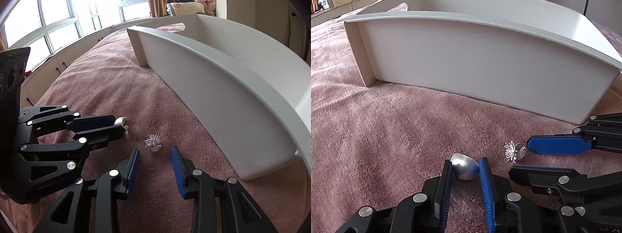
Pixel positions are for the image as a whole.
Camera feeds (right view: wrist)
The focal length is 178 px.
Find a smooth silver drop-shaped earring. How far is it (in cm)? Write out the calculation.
Pixel: (464, 166)
Edges: (460, 180), (467, 156)
Size in pixels = sqrt((467 - 460)^2 + (180 - 156)^2) = 25 px
Real size ≈ 1.8 cm
Depth = focal length * real size / size in pixels = 178 * 1.8 / 25 = 12.8 cm
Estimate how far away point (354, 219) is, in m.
0.058
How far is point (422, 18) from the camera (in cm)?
13.2
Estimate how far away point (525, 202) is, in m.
0.073
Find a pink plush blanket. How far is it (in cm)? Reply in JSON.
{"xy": [317, 137], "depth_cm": 13.0}
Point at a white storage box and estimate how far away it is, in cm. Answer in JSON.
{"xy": [484, 71], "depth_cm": 16.4}
